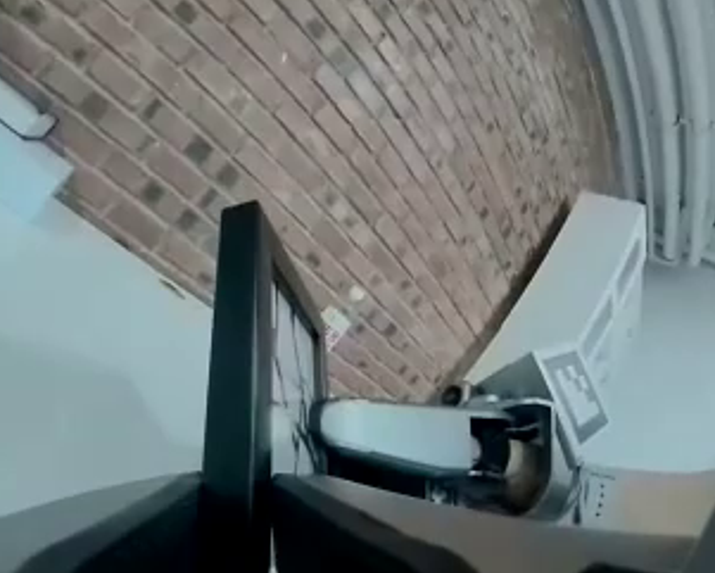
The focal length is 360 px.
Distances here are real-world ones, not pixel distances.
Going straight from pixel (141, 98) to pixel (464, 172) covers 86.4 cm.
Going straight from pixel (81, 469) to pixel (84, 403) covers 5.2 cm.
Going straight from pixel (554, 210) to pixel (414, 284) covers 81.1 cm.
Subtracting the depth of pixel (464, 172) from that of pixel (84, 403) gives -88.2 cm.
